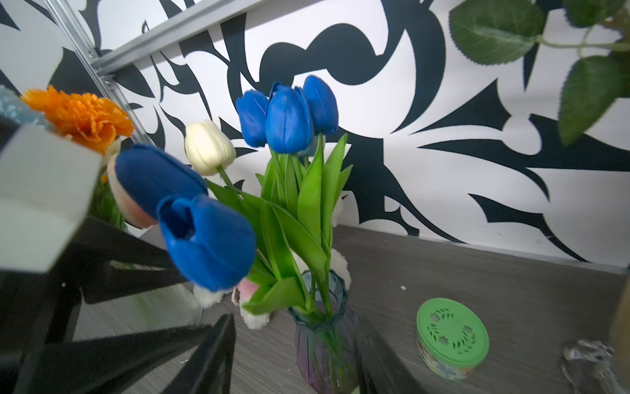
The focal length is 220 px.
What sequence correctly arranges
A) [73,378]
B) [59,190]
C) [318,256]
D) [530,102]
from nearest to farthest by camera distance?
[59,190]
[73,378]
[318,256]
[530,102]

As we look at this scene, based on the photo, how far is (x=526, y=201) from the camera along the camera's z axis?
0.328 m

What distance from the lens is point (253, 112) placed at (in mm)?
171

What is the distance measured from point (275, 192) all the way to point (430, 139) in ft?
0.911

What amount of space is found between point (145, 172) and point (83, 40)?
0.739 metres

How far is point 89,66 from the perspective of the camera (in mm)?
561

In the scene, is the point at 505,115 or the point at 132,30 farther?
the point at 132,30

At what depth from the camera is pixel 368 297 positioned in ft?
1.154

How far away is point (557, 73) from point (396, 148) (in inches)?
7.31

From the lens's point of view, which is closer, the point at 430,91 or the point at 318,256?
the point at 318,256

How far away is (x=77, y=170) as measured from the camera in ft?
0.231

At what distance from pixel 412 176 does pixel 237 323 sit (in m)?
0.380

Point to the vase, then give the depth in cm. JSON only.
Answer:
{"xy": [324, 350], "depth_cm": 22.7}

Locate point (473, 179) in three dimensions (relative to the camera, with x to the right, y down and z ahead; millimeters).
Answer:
(266, -28, 343)

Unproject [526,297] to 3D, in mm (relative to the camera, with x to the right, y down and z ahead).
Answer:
(306, 126, 301)

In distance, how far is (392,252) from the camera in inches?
15.97

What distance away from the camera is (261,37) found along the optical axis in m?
0.369

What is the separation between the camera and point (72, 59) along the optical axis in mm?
550
